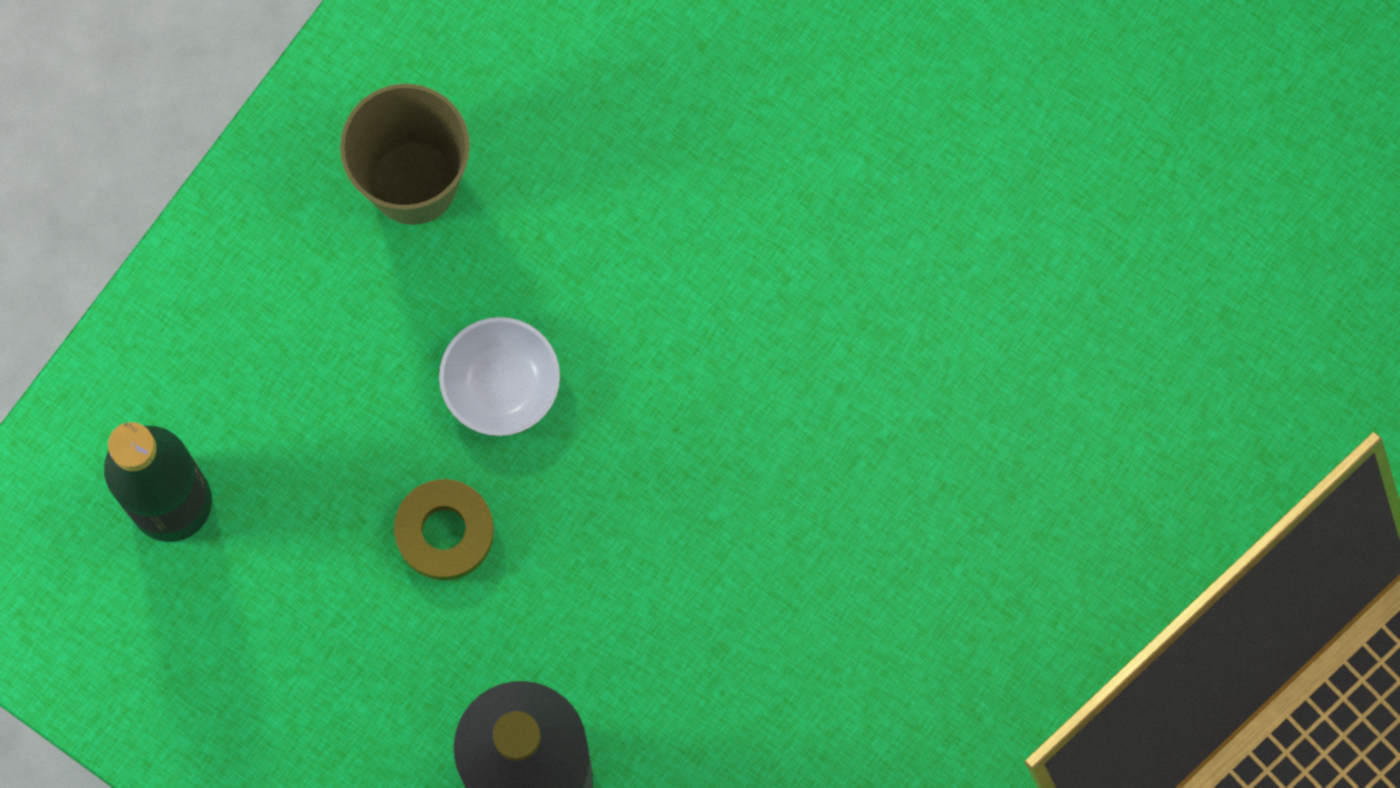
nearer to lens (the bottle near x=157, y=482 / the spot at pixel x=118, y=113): the bottle near x=157, y=482
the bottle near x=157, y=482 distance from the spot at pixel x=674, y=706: 0.41 metres
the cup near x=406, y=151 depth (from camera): 3.10 metres
